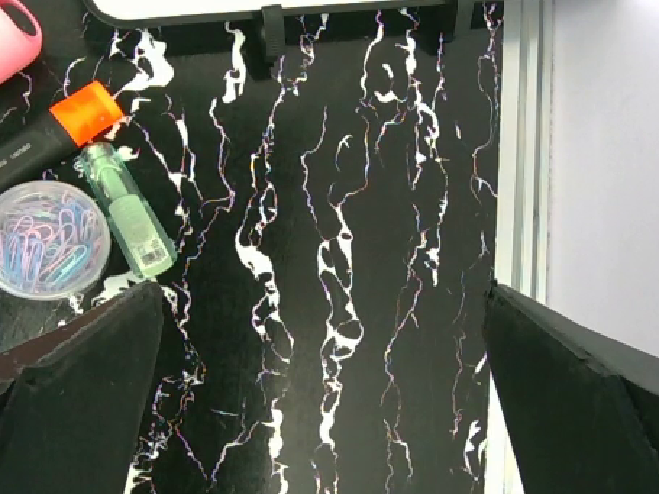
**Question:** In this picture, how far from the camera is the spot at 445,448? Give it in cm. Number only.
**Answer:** 39.2

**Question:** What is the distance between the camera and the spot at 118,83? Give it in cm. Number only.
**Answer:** 34.5

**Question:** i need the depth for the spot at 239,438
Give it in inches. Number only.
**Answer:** 13.7

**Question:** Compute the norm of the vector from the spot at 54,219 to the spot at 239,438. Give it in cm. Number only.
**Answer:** 16.8

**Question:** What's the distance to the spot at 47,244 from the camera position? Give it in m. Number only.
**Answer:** 0.285

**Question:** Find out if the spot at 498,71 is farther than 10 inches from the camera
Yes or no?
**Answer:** Yes

